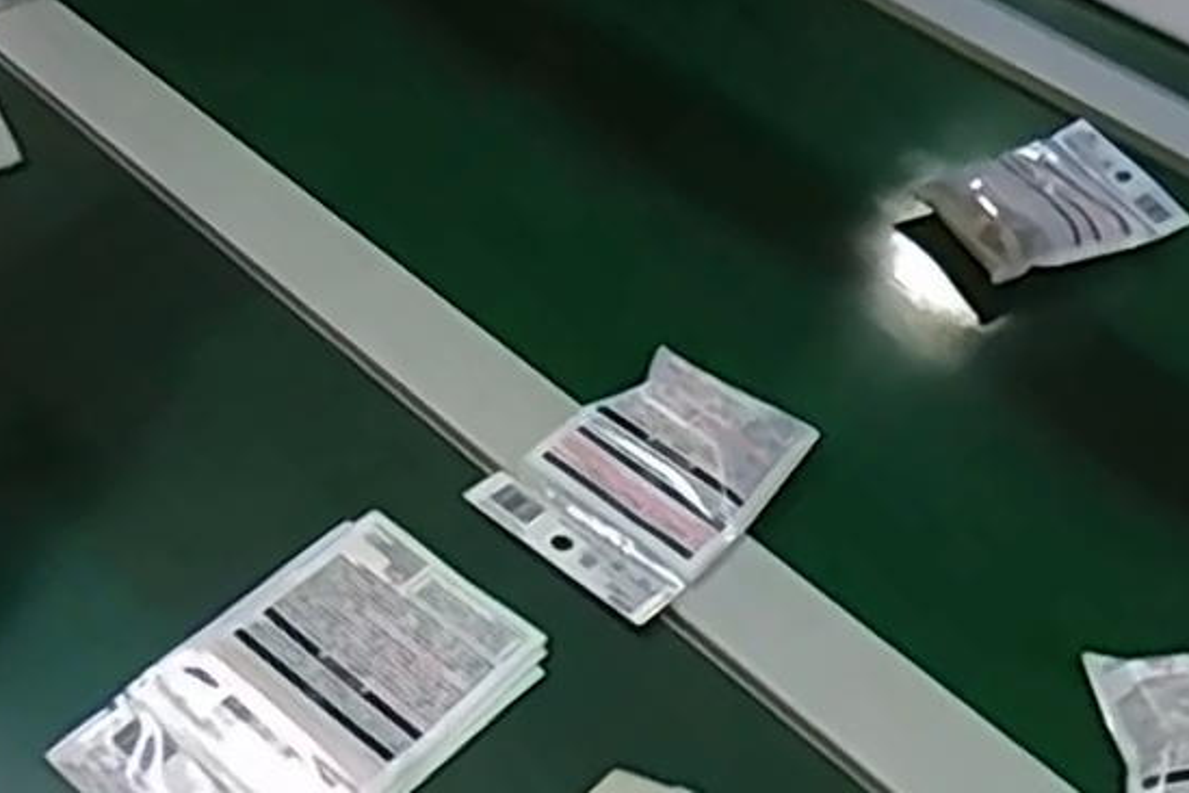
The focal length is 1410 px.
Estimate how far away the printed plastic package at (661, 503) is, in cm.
61.6
